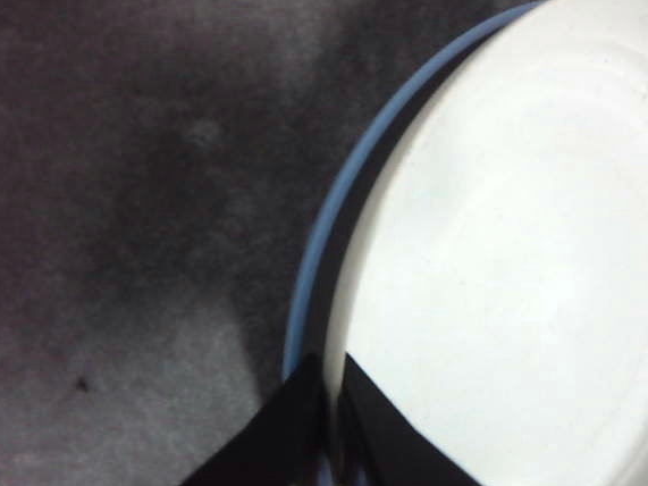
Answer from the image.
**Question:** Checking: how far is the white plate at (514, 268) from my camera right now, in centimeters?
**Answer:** 15.3 centimeters.

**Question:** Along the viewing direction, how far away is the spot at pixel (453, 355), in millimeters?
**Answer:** 145 millimeters.

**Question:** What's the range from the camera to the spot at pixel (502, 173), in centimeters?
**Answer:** 13.9 centimeters.

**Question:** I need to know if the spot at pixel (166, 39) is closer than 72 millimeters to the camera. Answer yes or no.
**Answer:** No.

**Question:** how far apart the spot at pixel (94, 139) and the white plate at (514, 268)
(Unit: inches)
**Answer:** 4.7 inches.

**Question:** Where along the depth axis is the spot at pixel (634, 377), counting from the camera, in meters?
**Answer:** 0.202 meters.

